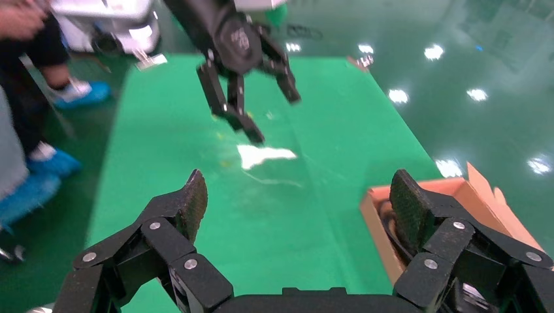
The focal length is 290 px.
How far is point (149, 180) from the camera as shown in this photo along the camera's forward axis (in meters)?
0.457

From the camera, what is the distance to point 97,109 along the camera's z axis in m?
1.535

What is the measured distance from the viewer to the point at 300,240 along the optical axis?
0.417 meters

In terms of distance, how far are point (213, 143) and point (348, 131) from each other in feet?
0.904

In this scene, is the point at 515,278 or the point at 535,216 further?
the point at 535,216

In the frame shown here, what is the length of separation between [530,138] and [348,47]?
1.401 meters

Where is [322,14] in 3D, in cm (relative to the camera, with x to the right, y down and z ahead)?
(42.3, -141.7, 275.4)

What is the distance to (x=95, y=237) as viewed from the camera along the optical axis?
15.14 inches

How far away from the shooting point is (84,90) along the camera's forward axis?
1.519m

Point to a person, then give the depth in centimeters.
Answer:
(29, 79), 131.6 centimeters

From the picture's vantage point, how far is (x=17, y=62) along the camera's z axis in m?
1.191

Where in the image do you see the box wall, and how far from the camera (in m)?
(374, 218), 0.431 m

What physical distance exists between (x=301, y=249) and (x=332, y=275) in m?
0.055

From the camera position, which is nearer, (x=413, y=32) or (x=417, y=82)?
(x=417, y=82)

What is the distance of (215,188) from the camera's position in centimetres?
46.0

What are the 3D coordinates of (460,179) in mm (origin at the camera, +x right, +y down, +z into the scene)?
(308, 34, 479)

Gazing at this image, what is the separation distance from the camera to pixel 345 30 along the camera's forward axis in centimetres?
257.2

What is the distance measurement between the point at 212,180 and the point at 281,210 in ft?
0.410

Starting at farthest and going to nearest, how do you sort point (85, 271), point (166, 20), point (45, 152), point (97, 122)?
point (166, 20) → point (97, 122) → point (45, 152) → point (85, 271)
